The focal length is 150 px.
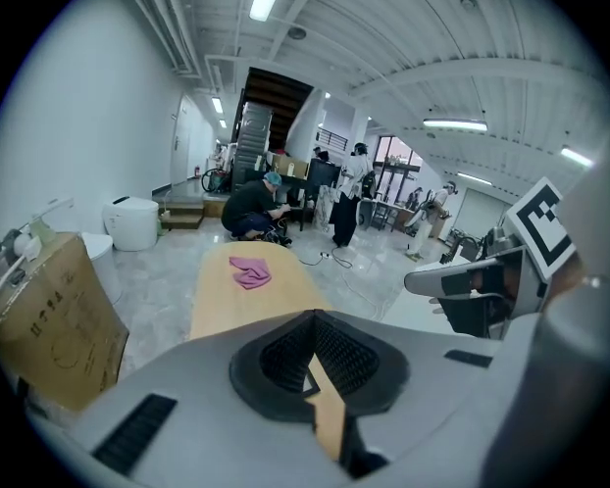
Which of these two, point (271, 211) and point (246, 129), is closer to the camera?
point (271, 211)

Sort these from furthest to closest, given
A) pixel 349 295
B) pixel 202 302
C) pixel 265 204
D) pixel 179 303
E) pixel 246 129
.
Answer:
pixel 246 129, pixel 265 204, pixel 349 295, pixel 179 303, pixel 202 302

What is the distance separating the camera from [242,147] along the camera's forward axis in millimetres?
2082

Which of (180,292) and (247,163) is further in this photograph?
(247,163)

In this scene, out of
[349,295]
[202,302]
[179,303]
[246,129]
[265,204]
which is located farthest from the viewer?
[246,129]

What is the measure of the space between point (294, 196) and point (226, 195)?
4.301 feet

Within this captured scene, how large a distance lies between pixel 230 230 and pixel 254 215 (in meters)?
0.34

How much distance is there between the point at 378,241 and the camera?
290.0cm

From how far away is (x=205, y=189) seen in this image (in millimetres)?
2593

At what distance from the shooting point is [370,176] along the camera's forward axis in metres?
1.76

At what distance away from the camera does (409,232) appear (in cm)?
436.4

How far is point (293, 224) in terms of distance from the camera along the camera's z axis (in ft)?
8.77

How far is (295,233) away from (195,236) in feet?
4.62

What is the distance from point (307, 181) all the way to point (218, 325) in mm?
2074

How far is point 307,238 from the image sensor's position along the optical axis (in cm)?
225.0

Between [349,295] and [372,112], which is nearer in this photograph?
[349,295]

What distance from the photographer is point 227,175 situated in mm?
2658

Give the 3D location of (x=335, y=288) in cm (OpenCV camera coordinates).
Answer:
(28.8, 42.1, 134.3)

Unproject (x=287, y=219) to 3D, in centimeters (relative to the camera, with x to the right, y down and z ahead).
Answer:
(-32.8, -45.8, 279.1)

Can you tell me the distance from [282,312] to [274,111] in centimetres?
372.9

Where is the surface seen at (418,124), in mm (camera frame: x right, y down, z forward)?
(2543, -2696, 2245)

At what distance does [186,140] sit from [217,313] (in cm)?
449.4

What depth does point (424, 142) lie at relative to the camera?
2880 mm
